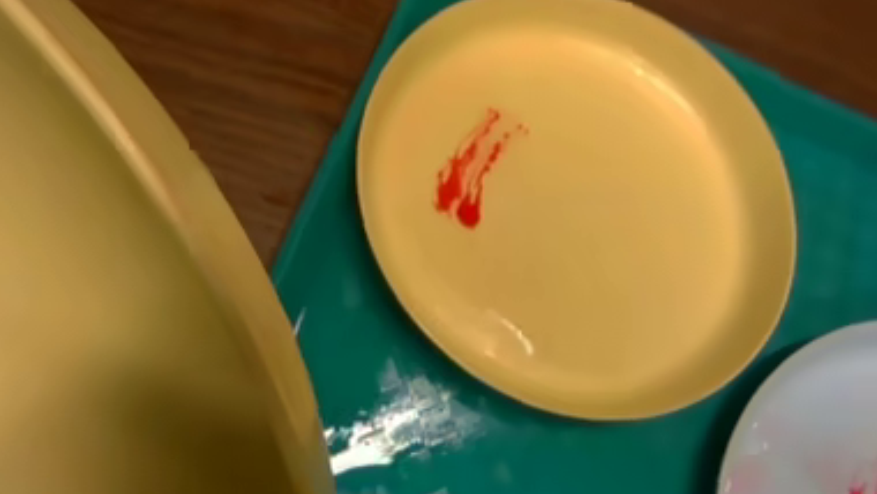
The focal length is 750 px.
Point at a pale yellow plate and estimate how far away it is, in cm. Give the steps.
Pixel: (575, 197)
Edge pixels: (411, 36), (742, 367)
Size in the image = √((742 - 411)² + (367 - 36)²) = 468 px
True size ≈ 18.9 cm
Depth = focal length × true size / size in the image = 750 × 18.9 / 468 = 30.3 cm
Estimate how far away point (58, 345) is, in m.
0.105
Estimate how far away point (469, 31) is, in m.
0.325
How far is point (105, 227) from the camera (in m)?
0.097
